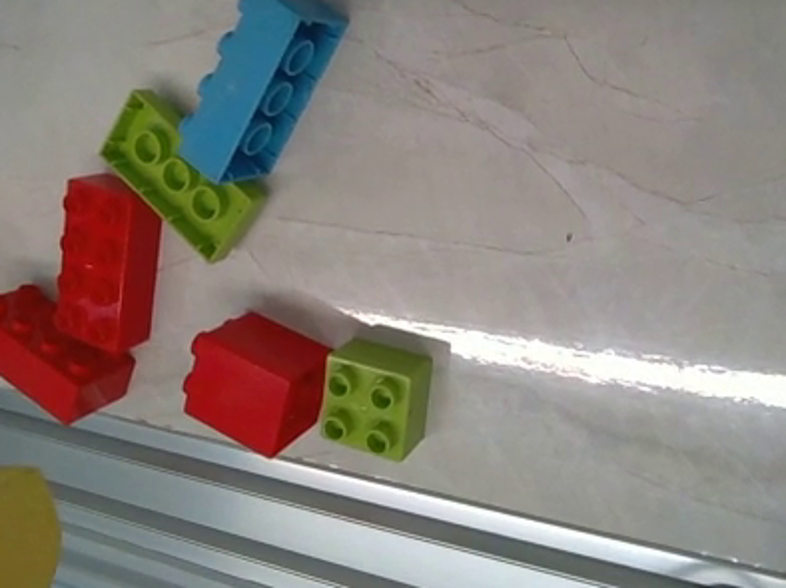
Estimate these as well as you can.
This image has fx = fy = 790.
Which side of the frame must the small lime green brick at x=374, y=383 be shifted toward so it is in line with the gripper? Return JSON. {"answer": "right"}
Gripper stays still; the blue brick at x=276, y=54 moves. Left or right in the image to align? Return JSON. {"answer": "right"}
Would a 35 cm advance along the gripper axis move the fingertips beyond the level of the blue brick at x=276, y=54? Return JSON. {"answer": true}
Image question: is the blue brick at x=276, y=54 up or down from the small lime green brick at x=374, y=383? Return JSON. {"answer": "up"}
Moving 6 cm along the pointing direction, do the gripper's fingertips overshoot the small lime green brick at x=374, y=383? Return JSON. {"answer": false}
